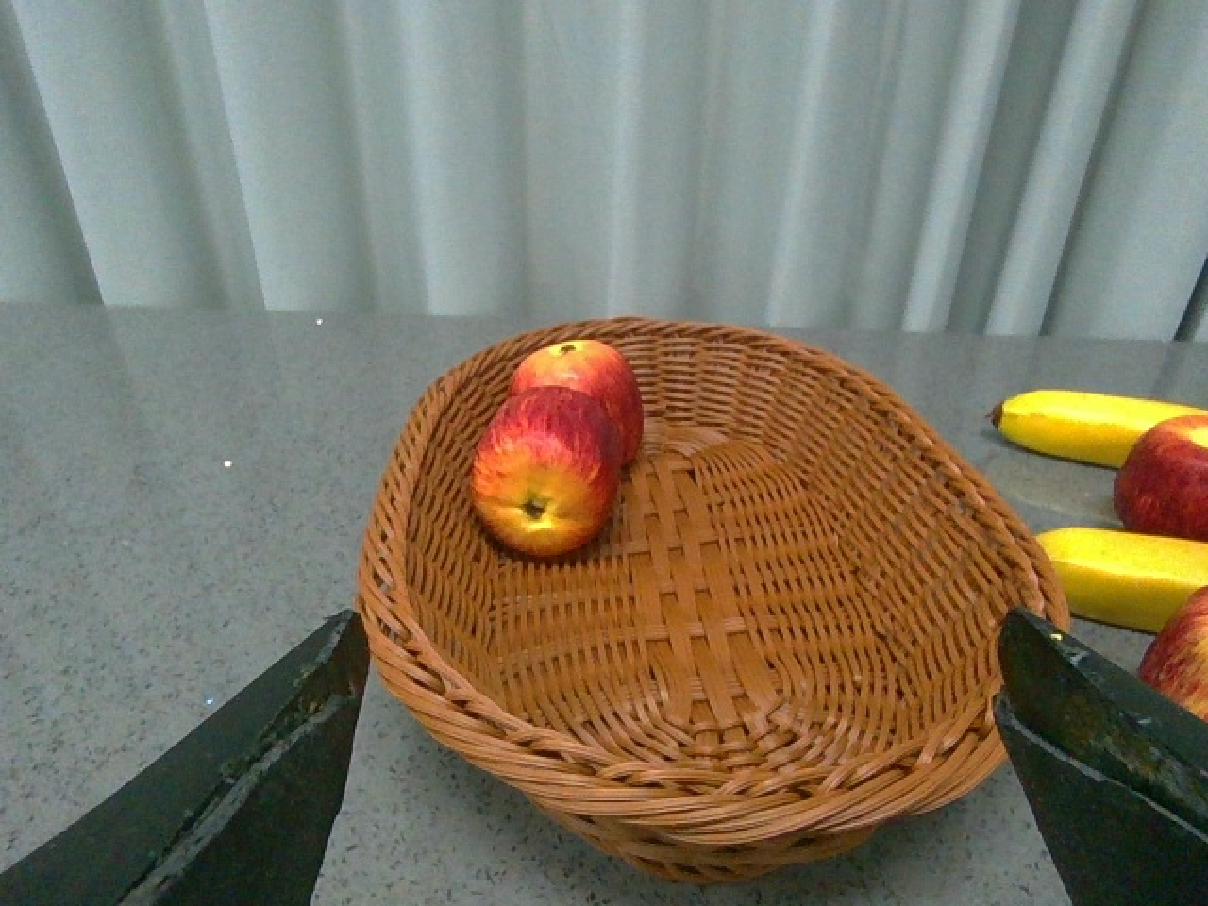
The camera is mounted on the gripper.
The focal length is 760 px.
the long yellow banana @ (1080, 425) distance from the brown woven wicker basket @ (752, 678) (inches):
11.9
the apple @ (548, 453) real width (inches):
2.5
depth reading for the long yellow banana @ (1080, 425) (inches):
17.4
lens-to-brown woven wicker basket @ (752, 678) distance (inches):
10.8
